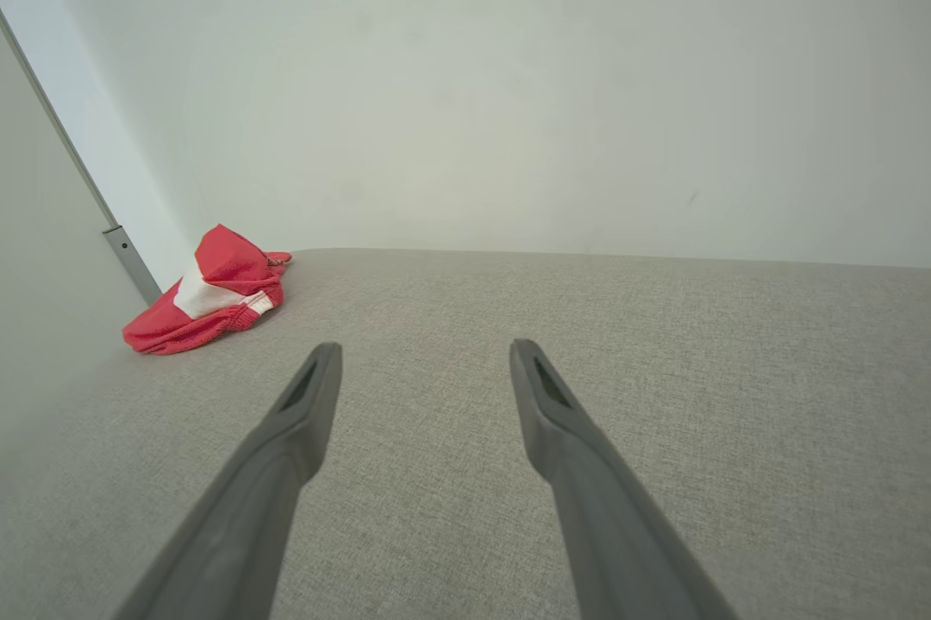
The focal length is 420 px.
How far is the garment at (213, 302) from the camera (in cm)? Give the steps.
Real span ~ 12.9 cm
Edges: (169, 353), (259, 249)
Span in pixels = sqrt((259 - 169)**2 + (353 - 249)**2) = 138 px
Depth = focal length * real span / span in pixels = 420 * 12.9 / 138 = 39.3 cm
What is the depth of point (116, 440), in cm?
30.0
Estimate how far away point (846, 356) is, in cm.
21.0
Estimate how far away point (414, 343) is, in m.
0.301
